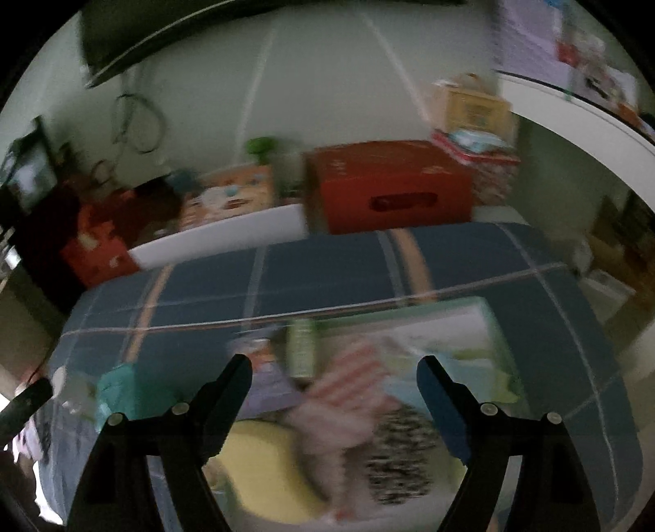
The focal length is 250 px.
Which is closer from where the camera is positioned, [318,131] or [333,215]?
[333,215]

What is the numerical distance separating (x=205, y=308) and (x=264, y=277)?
0.10m

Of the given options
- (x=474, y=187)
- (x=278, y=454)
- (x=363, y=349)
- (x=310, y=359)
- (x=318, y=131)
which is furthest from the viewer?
(x=318, y=131)

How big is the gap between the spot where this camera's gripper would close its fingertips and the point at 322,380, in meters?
0.10

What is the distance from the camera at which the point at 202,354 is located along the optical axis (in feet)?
0.95

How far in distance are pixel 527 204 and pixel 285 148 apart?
3.089ft

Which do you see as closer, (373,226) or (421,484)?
(421,484)

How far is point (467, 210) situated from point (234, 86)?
0.65m

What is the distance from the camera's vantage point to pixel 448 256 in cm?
34.9

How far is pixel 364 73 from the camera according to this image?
462 mm

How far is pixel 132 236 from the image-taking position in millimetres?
444

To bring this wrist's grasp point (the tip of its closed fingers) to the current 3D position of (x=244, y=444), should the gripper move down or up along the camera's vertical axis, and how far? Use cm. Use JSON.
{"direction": "down", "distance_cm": 7.0}

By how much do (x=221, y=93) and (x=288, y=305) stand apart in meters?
0.59

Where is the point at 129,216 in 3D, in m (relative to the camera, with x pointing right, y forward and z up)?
(-0.473, 0.433, 0.171)

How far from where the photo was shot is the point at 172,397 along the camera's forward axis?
23.7 centimetres

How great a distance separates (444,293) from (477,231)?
0.17 metres

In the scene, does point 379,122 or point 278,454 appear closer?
point 278,454

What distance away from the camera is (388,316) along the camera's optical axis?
10.69 inches

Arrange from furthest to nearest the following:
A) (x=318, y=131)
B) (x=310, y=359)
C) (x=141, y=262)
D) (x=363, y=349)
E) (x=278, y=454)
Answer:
(x=318, y=131) > (x=141, y=262) > (x=363, y=349) > (x=310, y=359) > (x=278, y=454)

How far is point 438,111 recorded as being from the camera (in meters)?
0.50

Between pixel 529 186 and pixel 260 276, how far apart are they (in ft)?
3.34

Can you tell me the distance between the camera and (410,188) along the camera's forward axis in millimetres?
461

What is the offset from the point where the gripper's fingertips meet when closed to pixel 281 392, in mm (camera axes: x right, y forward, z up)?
(-43, 68, -51)

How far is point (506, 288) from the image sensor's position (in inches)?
11.51

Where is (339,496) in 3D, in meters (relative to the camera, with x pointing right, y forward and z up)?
(0.007, 0.156, -0.171)

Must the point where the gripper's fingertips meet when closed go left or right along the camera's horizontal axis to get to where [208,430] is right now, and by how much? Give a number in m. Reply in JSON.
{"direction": "left", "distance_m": 0.040}

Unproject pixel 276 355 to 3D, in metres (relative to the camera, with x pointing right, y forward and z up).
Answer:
(-0.051, 0.223, -0.061)
